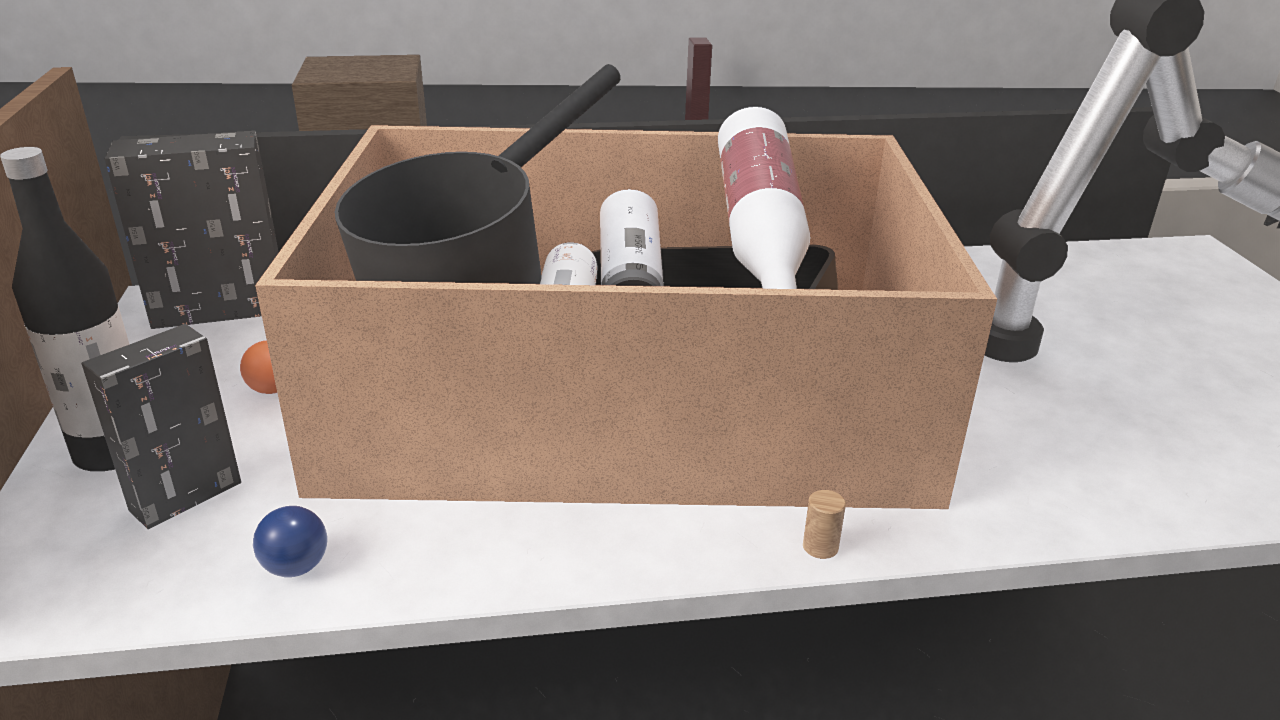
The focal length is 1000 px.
camera range to the ball at [290, 541] - 802 mm
the bottle at [62, 306] depth estimate - 861 mm
real distance the box at [164, 423] to the cylinder at [824, 524] - 568 mm
the cylinder at [824, 524] depth value - 845 mm
depth of the spot at pixel [684, 151] - 1151 mm
the bottle at [62, 306] → the ball at [290, 541] length - 295 mm
farther from camera (the spot at pixel [605, 268] vs the box at [164, 423]) - the spot at pixel [605, 268]
the spot at pixel [585, 154] observed depth - 1154 mm
